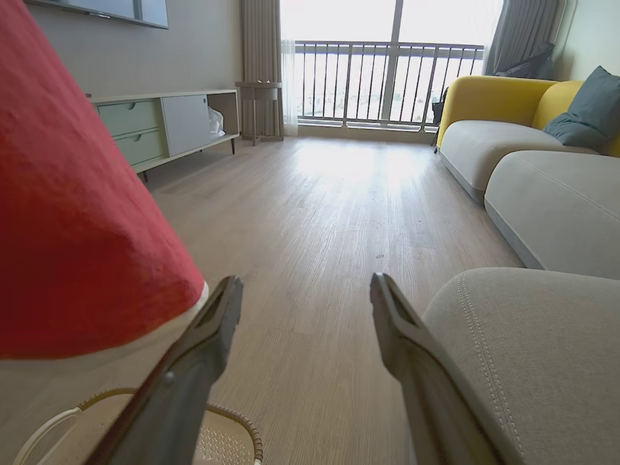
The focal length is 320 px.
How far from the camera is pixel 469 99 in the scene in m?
2.21

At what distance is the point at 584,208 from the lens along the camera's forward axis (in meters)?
0.81

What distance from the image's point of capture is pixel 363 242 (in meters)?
1.24

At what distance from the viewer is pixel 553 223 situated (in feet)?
3.04

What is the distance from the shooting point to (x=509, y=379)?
313 millimetres

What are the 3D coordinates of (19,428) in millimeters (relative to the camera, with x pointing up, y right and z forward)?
(-372, -551, 566)

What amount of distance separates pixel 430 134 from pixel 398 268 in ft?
7.68

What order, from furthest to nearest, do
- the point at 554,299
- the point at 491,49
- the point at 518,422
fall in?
the point at 491,49
the point at 554,299
the point at 518,422

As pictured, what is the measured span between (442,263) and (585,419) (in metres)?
0.89

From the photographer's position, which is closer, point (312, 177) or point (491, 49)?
point (312, 177)

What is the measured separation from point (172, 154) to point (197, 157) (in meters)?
0.69

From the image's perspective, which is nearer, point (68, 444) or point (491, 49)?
point (68, 444)

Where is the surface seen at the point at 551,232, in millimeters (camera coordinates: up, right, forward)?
(1, 703, 927)

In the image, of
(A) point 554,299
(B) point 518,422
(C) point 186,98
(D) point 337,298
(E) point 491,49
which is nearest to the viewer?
(B) point 518,422

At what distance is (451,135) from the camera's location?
83.48 inches

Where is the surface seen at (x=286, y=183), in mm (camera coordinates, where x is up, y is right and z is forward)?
(286, -136, 1850)

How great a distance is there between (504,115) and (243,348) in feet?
7.49

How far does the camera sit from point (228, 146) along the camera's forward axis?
2.70 metres

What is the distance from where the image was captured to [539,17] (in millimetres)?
2446

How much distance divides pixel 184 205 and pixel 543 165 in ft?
4.80

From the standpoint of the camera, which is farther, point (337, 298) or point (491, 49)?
point (491, 49)

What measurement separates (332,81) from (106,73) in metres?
2.12

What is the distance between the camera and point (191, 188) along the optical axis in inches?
68.33
